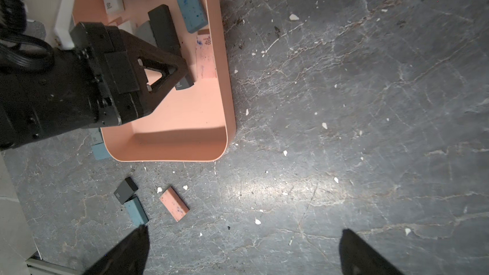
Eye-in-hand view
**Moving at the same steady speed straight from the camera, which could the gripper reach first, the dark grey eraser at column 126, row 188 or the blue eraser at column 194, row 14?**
the blue eraser

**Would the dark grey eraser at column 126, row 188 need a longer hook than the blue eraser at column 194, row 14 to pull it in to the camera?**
yes

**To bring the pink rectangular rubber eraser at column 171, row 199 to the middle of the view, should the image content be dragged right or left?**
right

